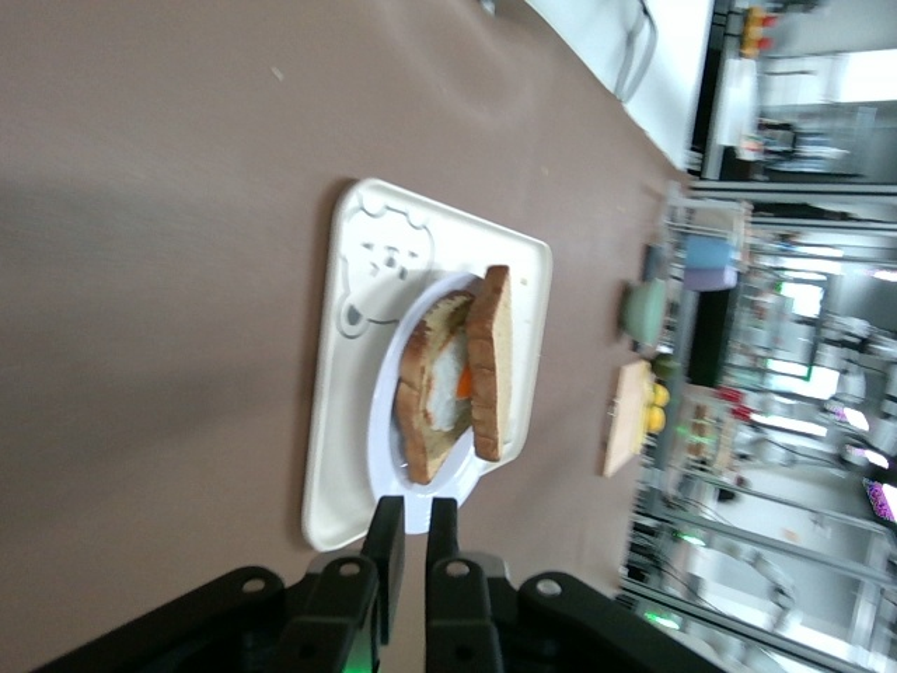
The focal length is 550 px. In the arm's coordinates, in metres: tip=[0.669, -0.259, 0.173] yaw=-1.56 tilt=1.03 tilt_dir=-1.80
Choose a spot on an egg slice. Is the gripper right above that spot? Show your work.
Egg slice: pixel (437, 383)
Spot straight below the gripper: (107, 423)
Gap right in the picture ~ 0.206 m
Gap up in the picture ~ -0.041 m (measured in the arm's xy plane; from this camera angle, the point appears above the landing spot)
Picture right, in the arm's axes = (cos(yaw), sin(yaw)) = (cos(-1.56), sin(-1.56)) = (0.011, -1.000)
Picture up, in the arm's axes = (-sin(yaw), cos(yaw)) = (1.000, 0.011)
Move = gap right * picture right + gap up * picture up = 0.206 * (0.011, -1.000) + (-0.041) * (1.000, 0.011) = (-0.039, -0.206) m
Goal = tip + move = (0.669, -0.259) + (-0.039, -0.206) = (0.630, -0.465) m
Distance to move = sqrt((-0.039)**2 + (-0.206)**2) = 0.210 m
Lined up (within 0.02 m)? 0.210 >= 0.02, so no
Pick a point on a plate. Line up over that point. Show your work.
Plate: pixel (381, 446)
Spot straight below the gripper: (107, 423)
Gap right in the picture ~ 0.161 m
Gap up in the picture ~ -0.079 m
Picture right, in the arm's axes = (cos(yaw), sin(yaw)) = (cos(-1.56), sin(-1.56)) = (0.011, -1.000)
Picture up, in the arm's axes = (-sin(yaw), cos(yaw)) = (1.000, 0.011)
Move = gap right * picture right + gap up * picture up = 0.161 * (0.011, -1.000) + (-0.079) * (1.000, 0.011) = (-0.077, -0.162) m
Goal = tip + move = (0.669, -0.259) + (-0.077, -0.162) = (0.592, -0.421) m
Distance to move = sqrt((-0.077)**2 + (-0.162)**2) = 0.179 m
Lined up before the move (within 0.02 m)? 0.179 >= 0.02, so no
